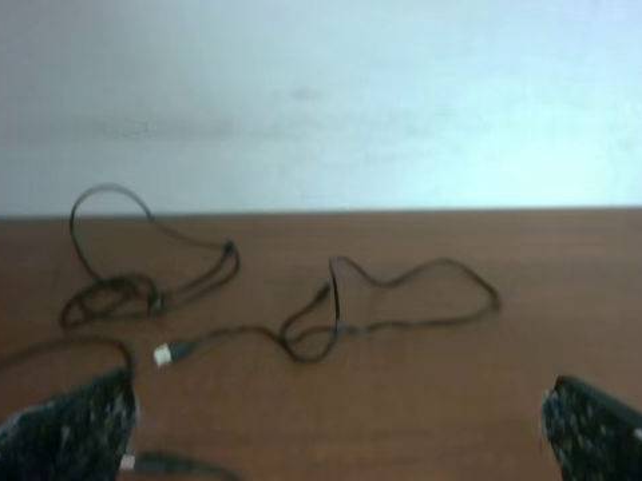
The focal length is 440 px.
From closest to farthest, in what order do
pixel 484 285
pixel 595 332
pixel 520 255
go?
pixel 595 332, pixel 484 285, pixel 520 255

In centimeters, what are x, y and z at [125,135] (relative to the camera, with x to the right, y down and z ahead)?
(-27.0, -14.6, 62.0)

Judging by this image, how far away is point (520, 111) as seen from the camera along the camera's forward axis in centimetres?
57.1

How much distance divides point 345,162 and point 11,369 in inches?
17.42

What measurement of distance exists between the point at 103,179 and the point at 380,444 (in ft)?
1.800

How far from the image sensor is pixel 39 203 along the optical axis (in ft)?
2.223

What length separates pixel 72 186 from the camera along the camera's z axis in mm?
661

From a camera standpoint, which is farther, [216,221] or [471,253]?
[216,221]

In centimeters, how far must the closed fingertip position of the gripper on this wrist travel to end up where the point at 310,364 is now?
29.9

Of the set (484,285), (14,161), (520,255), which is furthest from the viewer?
(14,161)

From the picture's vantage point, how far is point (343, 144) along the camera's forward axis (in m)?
0.608

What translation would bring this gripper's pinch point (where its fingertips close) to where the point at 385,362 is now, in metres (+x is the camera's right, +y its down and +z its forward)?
(0.052, 0.074, 0.285)

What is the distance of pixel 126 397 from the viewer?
9.4cm

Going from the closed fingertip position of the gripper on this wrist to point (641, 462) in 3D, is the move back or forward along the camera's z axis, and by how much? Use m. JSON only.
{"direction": "back", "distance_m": 0.030}

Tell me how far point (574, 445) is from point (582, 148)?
624 millimetres

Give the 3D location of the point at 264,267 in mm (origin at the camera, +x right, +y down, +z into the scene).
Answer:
(-66, 33, 525)

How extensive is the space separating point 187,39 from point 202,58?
2.7 cm

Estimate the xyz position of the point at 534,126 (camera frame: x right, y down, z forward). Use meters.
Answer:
(0.296, -0.158, 0.580)

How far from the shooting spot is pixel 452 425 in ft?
1.050

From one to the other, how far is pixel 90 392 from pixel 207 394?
0.301 m

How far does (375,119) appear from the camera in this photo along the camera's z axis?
58.9 centimetres

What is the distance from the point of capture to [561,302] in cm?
43.9

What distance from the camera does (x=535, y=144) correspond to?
1.942 feet

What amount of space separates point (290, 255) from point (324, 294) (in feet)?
0.307

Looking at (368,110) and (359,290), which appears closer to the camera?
(359,290)

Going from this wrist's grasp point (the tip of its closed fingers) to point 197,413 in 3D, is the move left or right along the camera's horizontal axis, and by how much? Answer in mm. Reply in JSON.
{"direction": "left", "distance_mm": 102}
